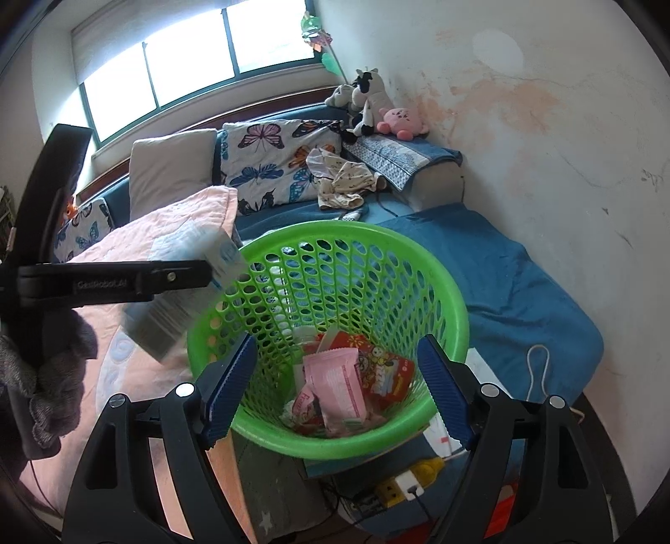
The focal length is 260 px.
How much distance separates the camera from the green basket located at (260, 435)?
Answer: 15 centimetres
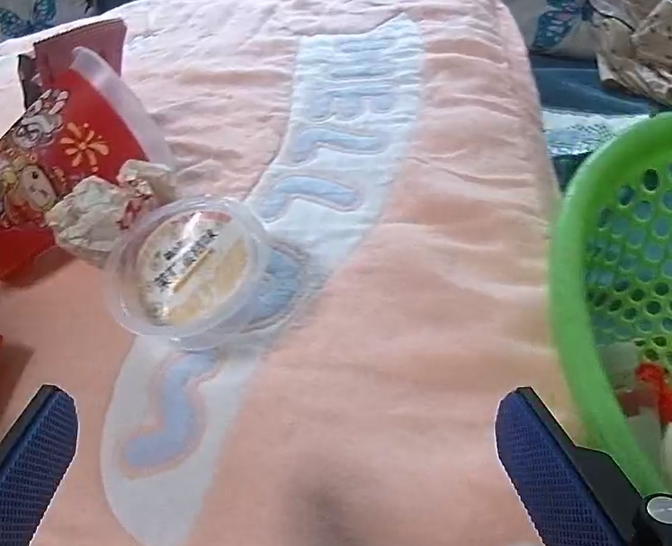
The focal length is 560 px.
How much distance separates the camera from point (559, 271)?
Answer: 20 centimetres
